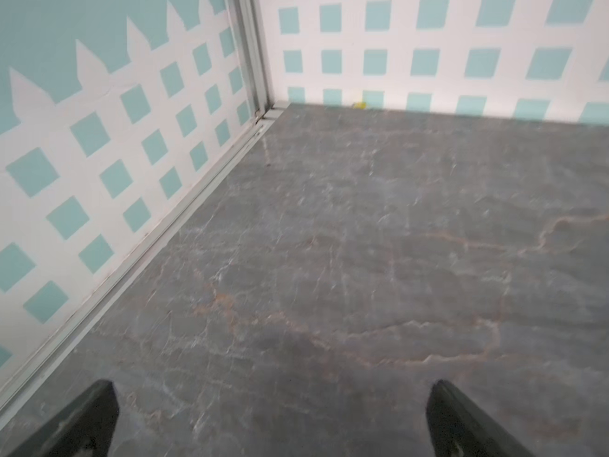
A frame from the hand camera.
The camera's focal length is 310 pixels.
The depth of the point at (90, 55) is 26 centimeters.
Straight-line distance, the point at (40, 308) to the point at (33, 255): 5 centimeters.
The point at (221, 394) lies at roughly 19 centimeters from the camera.
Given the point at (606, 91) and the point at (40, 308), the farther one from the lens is the point at (606, 91).
